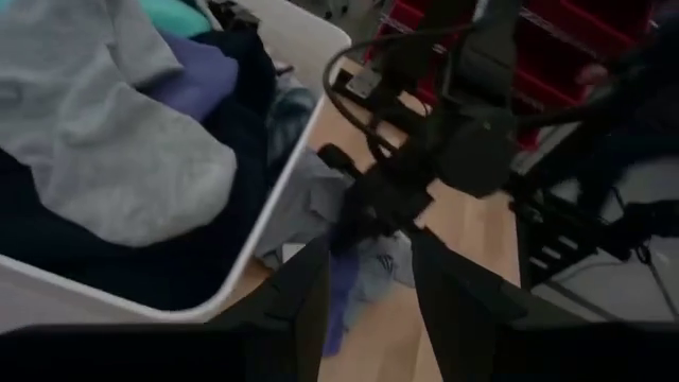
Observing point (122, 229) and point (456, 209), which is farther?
point (456, 209)

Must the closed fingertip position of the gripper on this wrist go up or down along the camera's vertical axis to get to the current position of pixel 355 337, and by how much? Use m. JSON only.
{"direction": "down", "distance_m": 0.146}

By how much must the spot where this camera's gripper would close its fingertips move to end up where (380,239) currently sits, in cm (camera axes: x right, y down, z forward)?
(3.8, 3.7, 32.4)

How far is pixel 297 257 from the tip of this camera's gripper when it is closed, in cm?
3.0

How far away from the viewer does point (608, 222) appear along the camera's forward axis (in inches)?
30.68

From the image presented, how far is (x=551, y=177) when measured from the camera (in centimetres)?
70.5

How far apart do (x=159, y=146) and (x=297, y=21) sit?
0.26m

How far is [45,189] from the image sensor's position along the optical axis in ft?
0.61

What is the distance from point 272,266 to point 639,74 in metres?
0.65

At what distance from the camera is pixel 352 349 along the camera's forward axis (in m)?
0.38

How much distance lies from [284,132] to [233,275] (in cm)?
19.8

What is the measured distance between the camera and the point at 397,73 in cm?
67.7

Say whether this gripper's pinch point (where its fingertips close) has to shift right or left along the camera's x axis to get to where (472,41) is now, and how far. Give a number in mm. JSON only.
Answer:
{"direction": "right", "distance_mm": 119}

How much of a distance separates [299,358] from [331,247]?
32.9 cm

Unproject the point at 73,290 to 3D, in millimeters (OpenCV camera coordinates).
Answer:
(-103, 37, 131)

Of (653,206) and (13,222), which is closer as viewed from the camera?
(13,222)

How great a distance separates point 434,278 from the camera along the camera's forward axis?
0.09 metres

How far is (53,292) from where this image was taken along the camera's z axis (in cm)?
13.6

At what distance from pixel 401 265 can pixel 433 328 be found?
40.8cm

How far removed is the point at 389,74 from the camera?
70.0 centimetres

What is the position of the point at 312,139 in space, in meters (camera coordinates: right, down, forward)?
(-0.052, -0.095, 0.593)

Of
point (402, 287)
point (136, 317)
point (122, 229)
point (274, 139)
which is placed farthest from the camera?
point (402, 287)

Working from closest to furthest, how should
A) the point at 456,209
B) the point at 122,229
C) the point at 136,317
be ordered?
1. the point at 136,317
2. the point at 122,229
3. the point at 456,209

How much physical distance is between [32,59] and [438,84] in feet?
1.06

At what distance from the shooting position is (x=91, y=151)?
0.19 m

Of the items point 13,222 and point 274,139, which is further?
point 274,139

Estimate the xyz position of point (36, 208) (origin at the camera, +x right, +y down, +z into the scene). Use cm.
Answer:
(-16.5, 0.8, 18.3)
